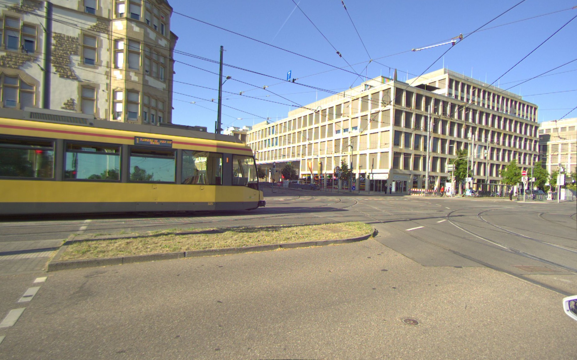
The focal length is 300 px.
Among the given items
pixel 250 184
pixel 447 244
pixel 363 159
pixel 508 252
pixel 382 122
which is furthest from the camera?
pixel 363 159

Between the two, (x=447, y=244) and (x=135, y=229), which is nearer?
(x=447, y=244)

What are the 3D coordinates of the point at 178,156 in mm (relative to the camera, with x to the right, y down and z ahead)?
(-4229, -941, 11186)

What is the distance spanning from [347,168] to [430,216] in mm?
41949

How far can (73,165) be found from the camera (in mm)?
9543

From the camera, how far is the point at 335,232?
315 inches

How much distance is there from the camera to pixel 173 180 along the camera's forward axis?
11.1m

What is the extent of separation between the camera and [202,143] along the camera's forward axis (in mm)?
11596

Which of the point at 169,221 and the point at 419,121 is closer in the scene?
the point at 169,221

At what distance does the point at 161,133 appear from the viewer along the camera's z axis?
10952mm

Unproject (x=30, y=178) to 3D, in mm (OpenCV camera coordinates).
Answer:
(-7908, -99, 8979)

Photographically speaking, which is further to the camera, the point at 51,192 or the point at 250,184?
the point at 250,184

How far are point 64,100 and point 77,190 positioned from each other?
51.0ft

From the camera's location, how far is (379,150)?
2181 inches

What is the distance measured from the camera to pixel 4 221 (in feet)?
28.1

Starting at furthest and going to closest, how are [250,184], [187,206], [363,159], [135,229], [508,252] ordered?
[363,159]
[250,184]
[187,206]
[135,229]
[508,252]

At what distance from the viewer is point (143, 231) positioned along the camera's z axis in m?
7.12

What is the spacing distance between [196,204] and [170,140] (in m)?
2.51

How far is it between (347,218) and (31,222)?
10525 mm

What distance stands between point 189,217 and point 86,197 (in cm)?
328

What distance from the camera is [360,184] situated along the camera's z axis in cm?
5966

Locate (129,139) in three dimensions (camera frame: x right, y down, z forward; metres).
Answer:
(-5.65, -1.45, 10.34)

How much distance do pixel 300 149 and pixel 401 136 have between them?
3033 cm
